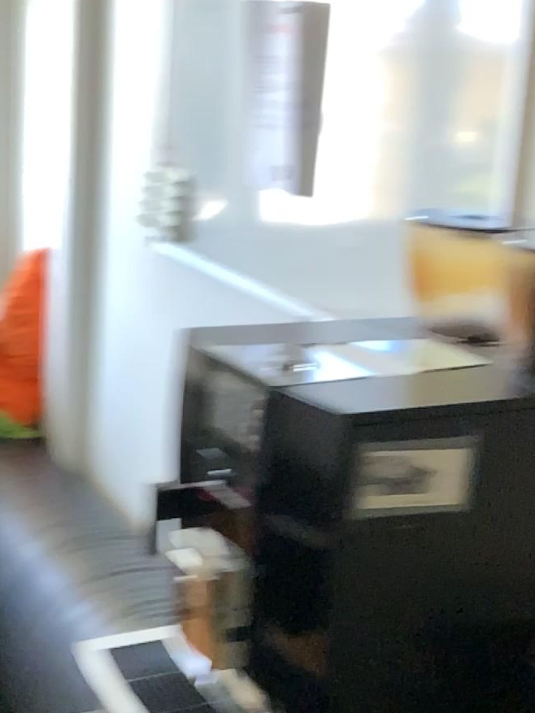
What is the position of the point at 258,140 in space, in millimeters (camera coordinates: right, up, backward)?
(-14, 338, -2026)

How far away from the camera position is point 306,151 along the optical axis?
1892 millimetres

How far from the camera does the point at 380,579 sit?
1.11 meters

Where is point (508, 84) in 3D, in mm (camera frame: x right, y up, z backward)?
(272, 307, -1470)

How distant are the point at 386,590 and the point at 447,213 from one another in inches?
24.0

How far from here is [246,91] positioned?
2.05 metres

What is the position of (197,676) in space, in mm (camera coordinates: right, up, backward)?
(-63, -289, -1183)

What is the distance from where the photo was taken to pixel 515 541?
109 centimetres

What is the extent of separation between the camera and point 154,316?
8.16 ft

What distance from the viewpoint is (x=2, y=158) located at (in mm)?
3536

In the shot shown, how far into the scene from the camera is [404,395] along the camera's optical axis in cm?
107

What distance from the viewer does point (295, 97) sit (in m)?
1.91

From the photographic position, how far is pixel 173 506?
1.16m
